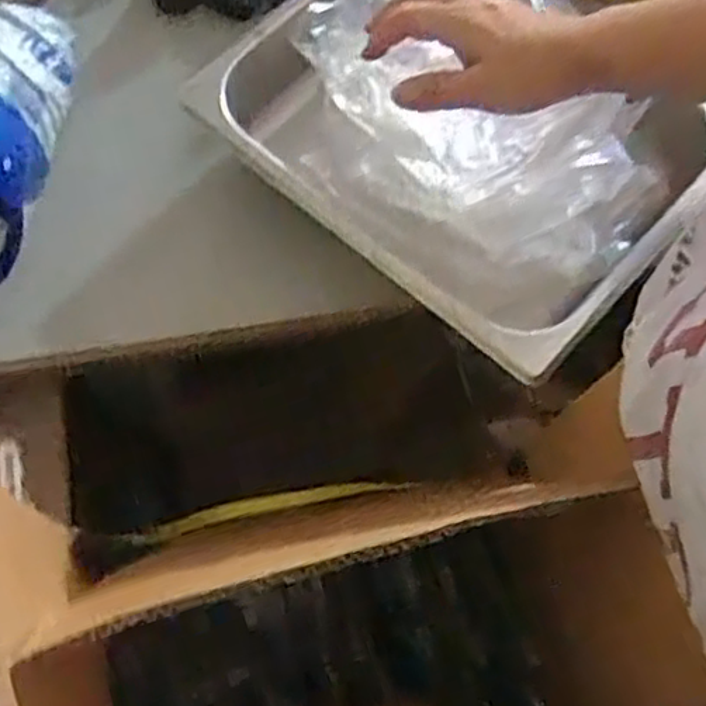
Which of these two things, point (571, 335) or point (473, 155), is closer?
point (571, 335)

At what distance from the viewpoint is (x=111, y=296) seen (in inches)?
25.31

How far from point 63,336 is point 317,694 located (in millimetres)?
345

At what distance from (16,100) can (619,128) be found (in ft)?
1.37

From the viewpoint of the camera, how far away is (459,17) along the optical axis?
1.813 feet

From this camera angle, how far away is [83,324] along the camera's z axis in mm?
632

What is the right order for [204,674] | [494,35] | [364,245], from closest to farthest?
[494,35]
[364,245]
[204,674]

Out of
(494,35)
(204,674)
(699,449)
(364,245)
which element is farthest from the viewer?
(204,674)

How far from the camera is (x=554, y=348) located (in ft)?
1.84

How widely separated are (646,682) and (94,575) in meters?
0.38

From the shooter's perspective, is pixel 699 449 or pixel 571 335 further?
pixel 571 335

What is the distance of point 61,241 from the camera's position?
2.120 ft

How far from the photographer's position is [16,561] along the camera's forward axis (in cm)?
56.5

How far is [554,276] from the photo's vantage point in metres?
0.63

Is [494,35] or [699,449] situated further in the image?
[494,35]

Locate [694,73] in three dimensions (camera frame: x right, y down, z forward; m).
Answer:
(0.199, -0.162, 0.532)

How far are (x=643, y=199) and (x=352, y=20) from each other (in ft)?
0.80

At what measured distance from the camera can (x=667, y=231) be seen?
0.61 meters

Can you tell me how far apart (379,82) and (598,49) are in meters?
0.17

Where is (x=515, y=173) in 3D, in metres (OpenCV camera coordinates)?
(0.111, -0.122, 0.619)

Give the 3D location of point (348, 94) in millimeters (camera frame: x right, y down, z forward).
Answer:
(-4, -184, 654)

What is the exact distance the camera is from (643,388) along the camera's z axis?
0.40m

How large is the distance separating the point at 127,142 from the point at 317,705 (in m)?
0.46
